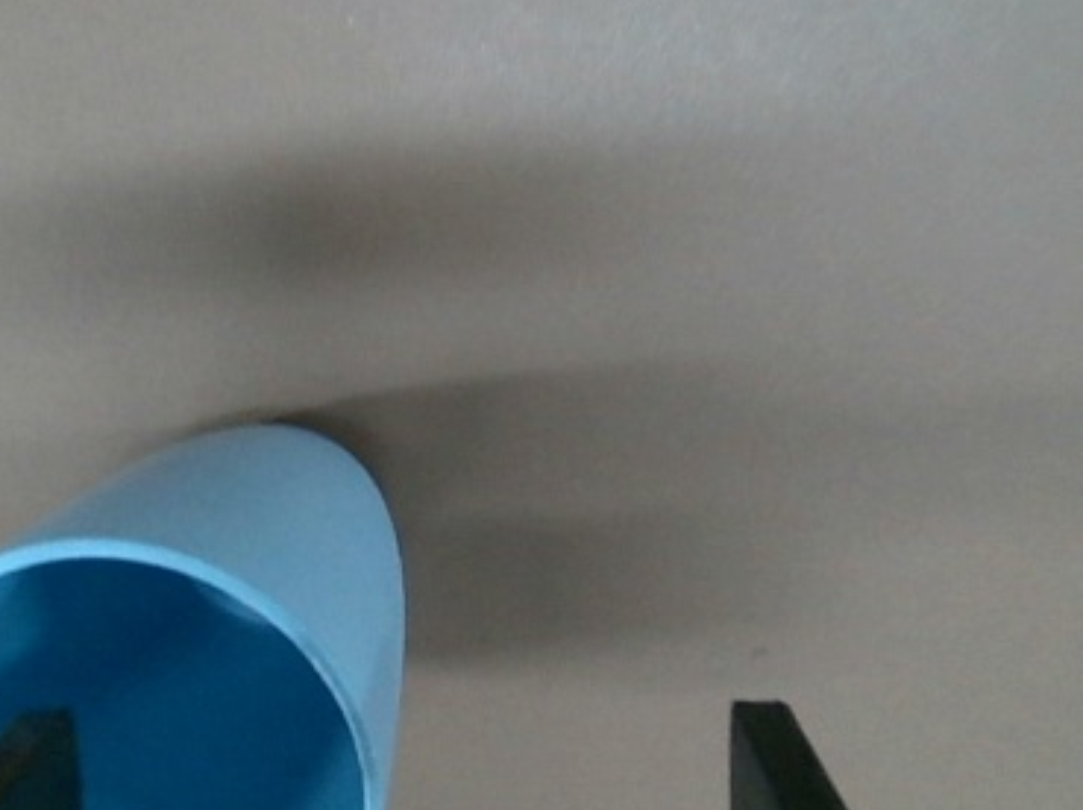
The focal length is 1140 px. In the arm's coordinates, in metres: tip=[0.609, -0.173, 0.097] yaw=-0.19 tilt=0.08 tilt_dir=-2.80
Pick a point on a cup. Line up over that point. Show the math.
Cup: pixel (165, 723)
Going straight down, the gripper lands at: (461, 497)
Error right in the picture ≈ -0.060 m
Error up in the picture ≈ -0.038 m
Picture right, in the arm's axes = (cos(yaw), sin(yaw)) = (cos(-0.19), sin(-0.19)) = (0.982, -0.189)
Picture up, in the arm's axes = (-sin(yaw), cos(yaw)) = (0.189, 0.982)
Move = error right × picture right + error up × picture up = -0.060 × (0.982, -0.189) + (-0.038) × (0.189, 0.982) = (-0.066, -0.026) m
New position = tip + move = (0.609, -0.173) + (-0.066, -0.026) = (0.543, -0.199) m
Distance to move = √((-0.066)² + (-0.026)²) = 0.071 m
Lined up before moving (within 0.02 m)? 0.071 ≥ 0.02, so no
